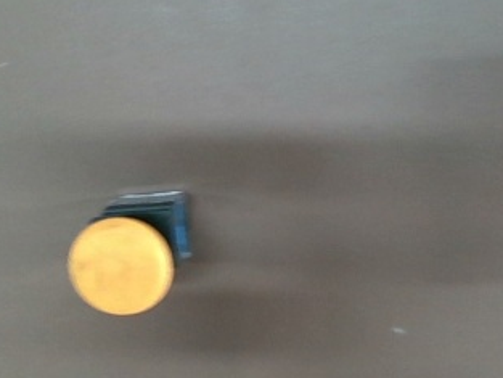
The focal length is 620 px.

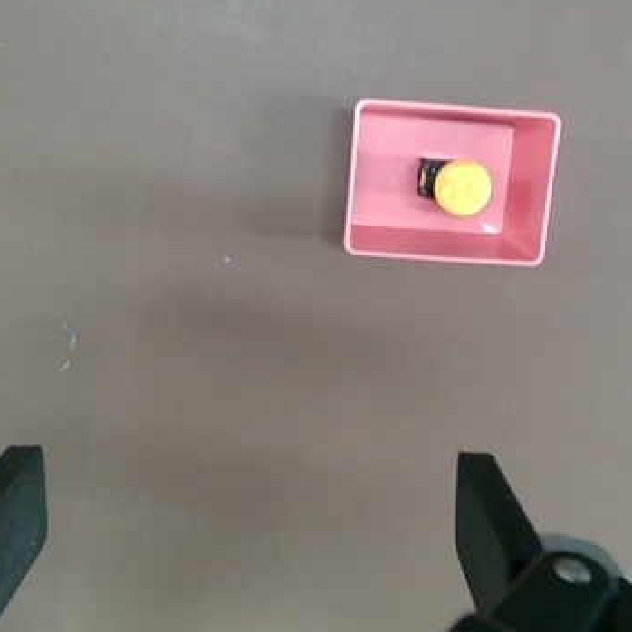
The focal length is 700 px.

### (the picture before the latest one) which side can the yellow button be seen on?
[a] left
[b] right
a

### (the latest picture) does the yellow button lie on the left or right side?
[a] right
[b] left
a

